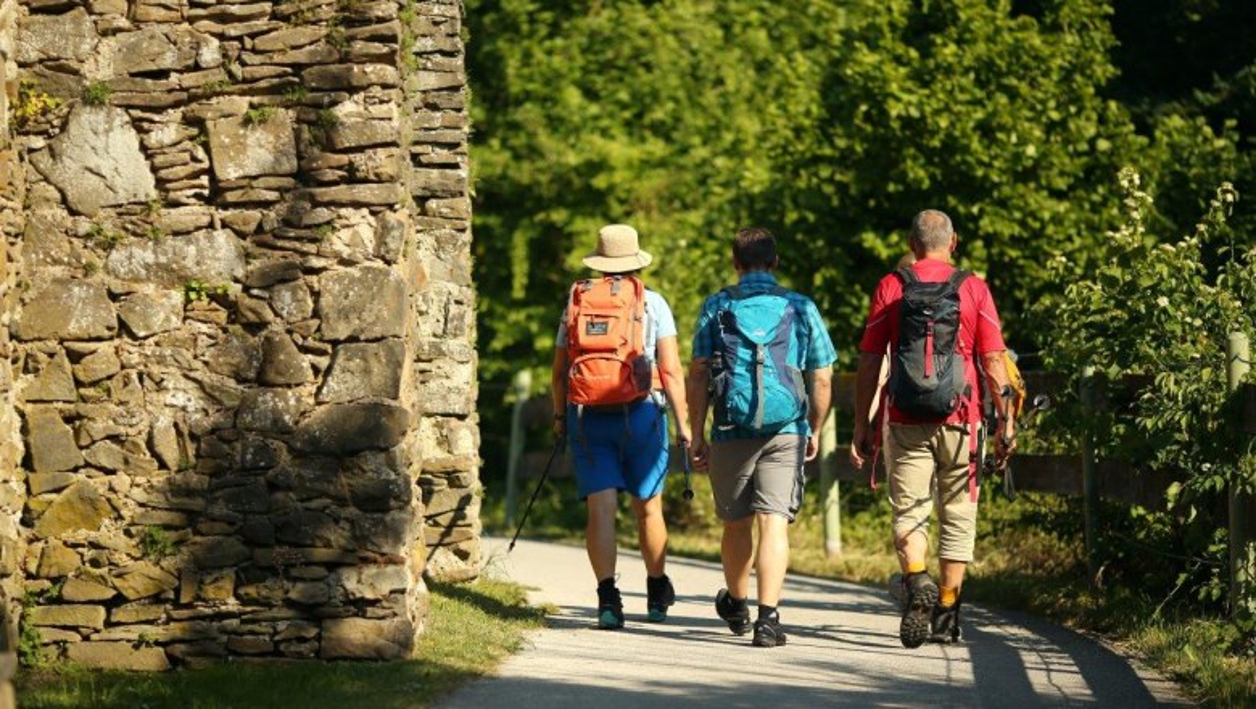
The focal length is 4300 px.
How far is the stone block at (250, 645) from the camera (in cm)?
1685.9
